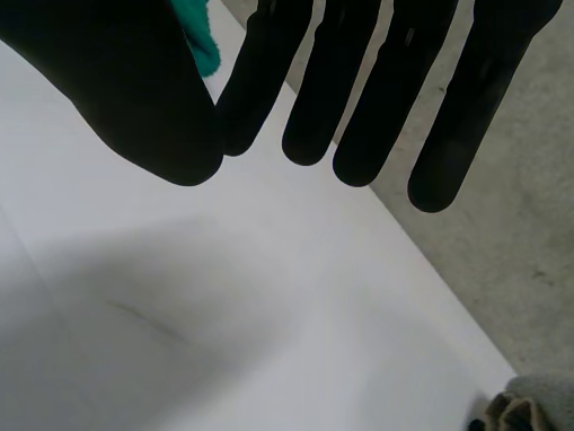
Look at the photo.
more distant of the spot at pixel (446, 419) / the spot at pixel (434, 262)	The spot at pixel (434, 262)
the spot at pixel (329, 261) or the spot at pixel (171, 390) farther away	The spot at pixel (329, 261)
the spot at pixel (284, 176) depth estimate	17.3in
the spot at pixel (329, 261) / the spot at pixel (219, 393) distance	7.7in
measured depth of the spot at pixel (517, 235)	23.1in
